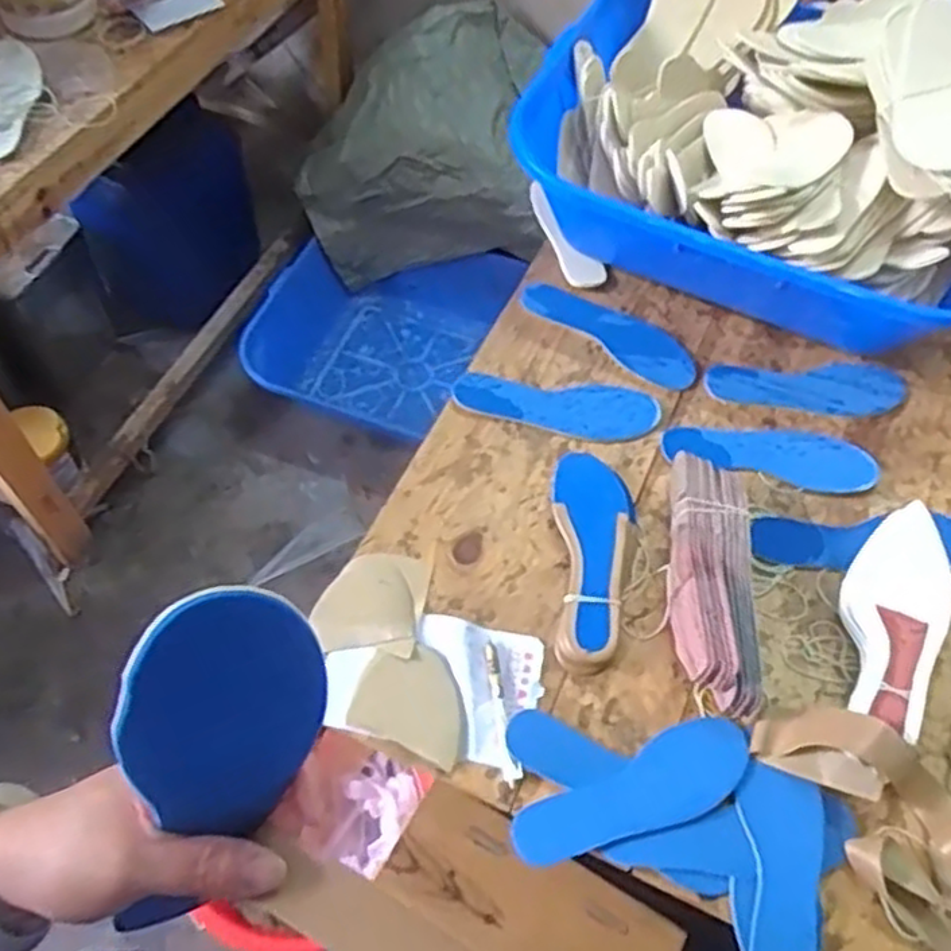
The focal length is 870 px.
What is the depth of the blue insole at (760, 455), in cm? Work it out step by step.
Endpoints: (661, 435), (879, 474)
Real span ≈ 25.1 cm
Span in the image = √((879 − 661)² + (474 − 435)²) = 221 px
Depth = focal length × real span ÷ span in the image = 870 × 25.1 ÷ 221 = 98.8 cm
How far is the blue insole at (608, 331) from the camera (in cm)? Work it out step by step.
Endpoints: (526, 285), (694, 382)
Real span ≈ 24.3 cm
Span in the image = √((694 − 526)² + (382 − 285)²) = 194 px
Depth = focal length × real span ÷ span in the image = 870 × 24.3 ÷ 194 = 109.0 cm
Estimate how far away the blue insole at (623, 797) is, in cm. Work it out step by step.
Endpoints: (522, 860), (745, 737)
Real span ≈ 22.7 cm
Span in the image = √((745 − 522)² + (860 − 737)²) = 255 px
Depth = focal length × real span ÷ span in the image = 870 × 22.7 ÷ 255 = 77.4 cm
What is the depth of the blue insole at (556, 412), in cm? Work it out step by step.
Endpoints: (451, 398), (660, 417)
Real span ≈ 24.6 cm
Span in the image = √((660 − 451)² + (417 − 398)²) = 210 px
Depth = focal length × real span ÷ span in the image = 870 × 24.6 ÷ 210 = 101.9 cm
